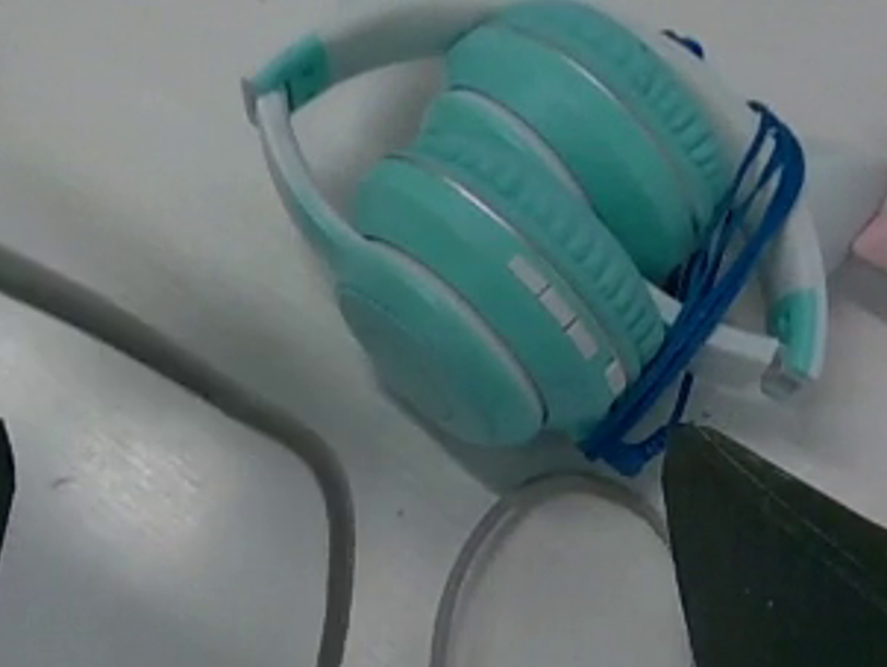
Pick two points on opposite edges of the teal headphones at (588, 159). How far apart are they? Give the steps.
True size ≈ 11.7 cm
Endpoints: (335, 293), (727, 87)
Apparent size = sqrt((727 - 335)^2 + (293 - 87)^2) = 443 px
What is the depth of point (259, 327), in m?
0.35
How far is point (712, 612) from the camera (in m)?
0.13
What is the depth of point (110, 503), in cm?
33.1
